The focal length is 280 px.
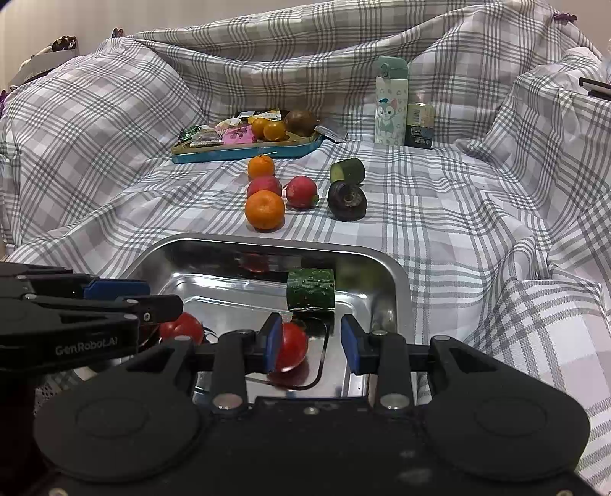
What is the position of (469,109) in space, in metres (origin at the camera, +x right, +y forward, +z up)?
(0.312, 0.456, 0.284)

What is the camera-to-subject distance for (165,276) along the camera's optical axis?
26.4 centimetres

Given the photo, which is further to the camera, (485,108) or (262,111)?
(262,111)

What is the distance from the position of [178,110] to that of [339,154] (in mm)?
416

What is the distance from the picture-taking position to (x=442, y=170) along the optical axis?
0.415 meters

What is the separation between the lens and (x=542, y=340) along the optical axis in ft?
0.327

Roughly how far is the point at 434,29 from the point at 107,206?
0.649m

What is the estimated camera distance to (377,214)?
31.3 centimetres

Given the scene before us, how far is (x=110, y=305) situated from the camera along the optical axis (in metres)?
0.118

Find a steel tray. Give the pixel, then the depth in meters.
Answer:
(386,267), 0.228 meters

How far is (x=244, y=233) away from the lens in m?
0.297

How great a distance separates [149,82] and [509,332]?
752 mm

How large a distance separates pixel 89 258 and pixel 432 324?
1.151ft

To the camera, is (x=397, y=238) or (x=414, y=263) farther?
(x=397, y=238)

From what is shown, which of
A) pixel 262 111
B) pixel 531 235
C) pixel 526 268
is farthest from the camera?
pixel 262 111

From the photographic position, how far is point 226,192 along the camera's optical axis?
0.375 meters

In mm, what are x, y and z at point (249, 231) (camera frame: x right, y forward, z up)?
(-67, 298, 22)

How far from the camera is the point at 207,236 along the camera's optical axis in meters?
0.272
